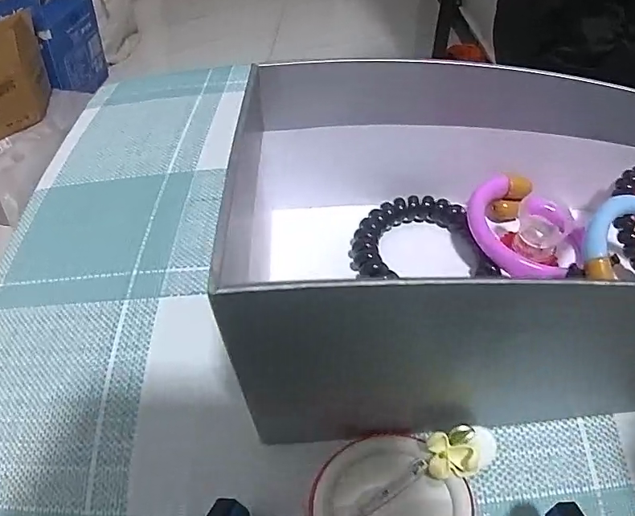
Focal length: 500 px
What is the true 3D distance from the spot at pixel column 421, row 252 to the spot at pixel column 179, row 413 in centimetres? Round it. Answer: 10 cm
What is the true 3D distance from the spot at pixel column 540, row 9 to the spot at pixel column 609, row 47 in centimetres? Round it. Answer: 9 cm
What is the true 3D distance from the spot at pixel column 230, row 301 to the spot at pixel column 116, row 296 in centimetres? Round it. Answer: 10 cm
